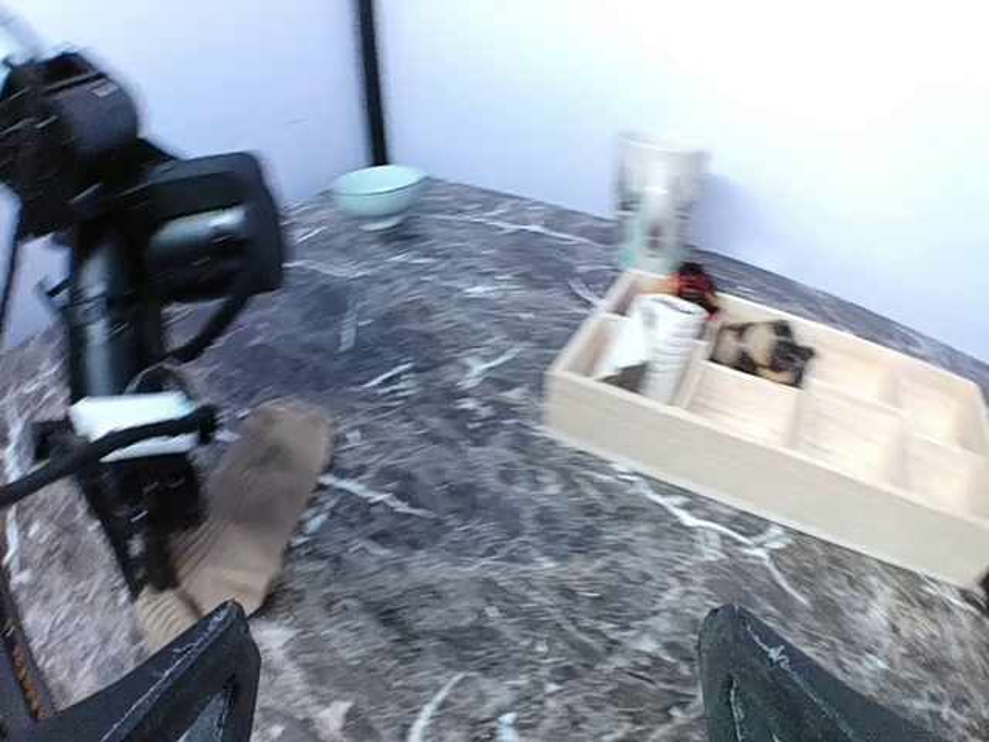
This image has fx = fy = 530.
Let's figure out how wide the bowl is. (Unit: cm) Reply in plain English. -> 9.7 centimetres wide.
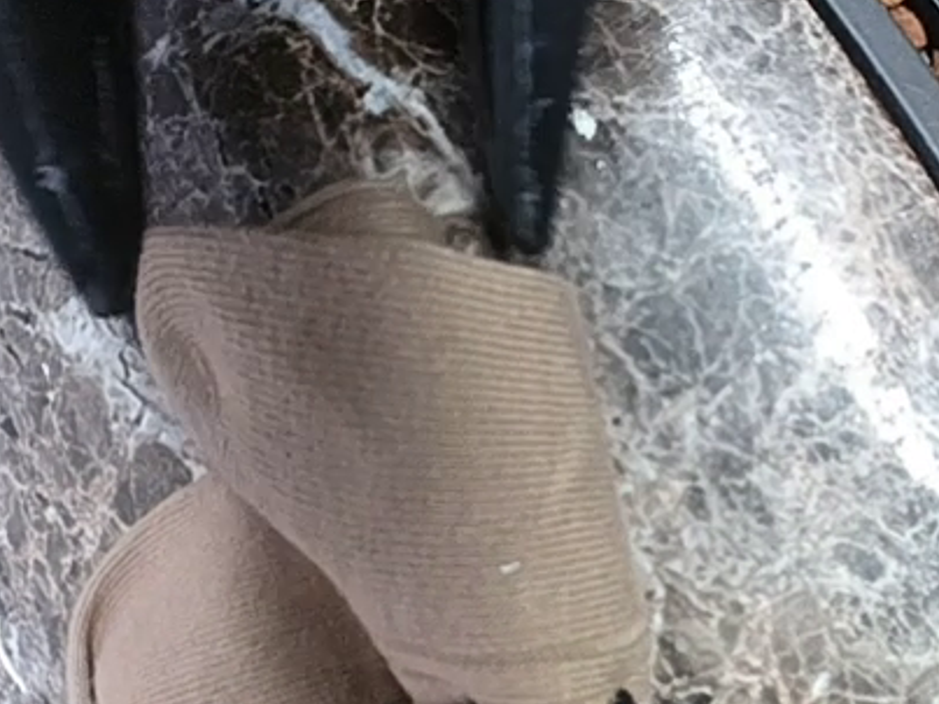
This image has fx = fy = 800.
Let's figure out how wide the tan sock at [383, 383] is. (Unit: cm) Reply in plain English. -> 4.0 centimetres wide.
